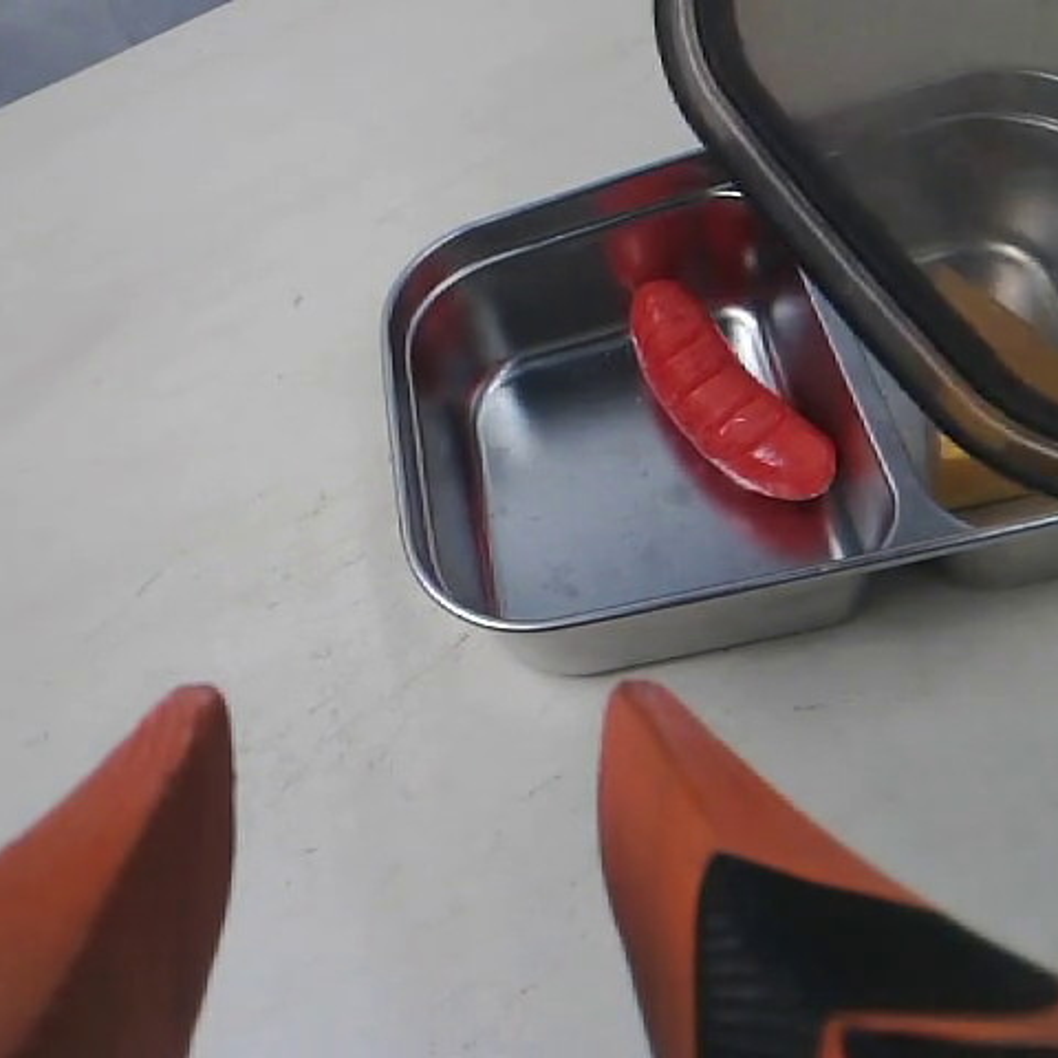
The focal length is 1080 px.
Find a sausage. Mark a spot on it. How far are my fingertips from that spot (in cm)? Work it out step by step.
Where the fingertips would meet: pixel (417, 769), depth ≈ 12.0 cm
Sausage: pixel (730, 393), depth ≈ 33.4 cm
Forward = object depth - fingertip depth = 33.4 - 12.0 = 21.4 cm
Right of the fingertips ≈ 9.9 cm
Down from the fingertips ≈ -5.8 cm
Straight-line distance = √(forward² + right² + down²) = √(21.4² + 9.9² + (-5.8)²) = 24.3 cm
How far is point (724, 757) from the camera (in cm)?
9.8
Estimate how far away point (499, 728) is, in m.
0.333
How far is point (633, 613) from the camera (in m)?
0.276
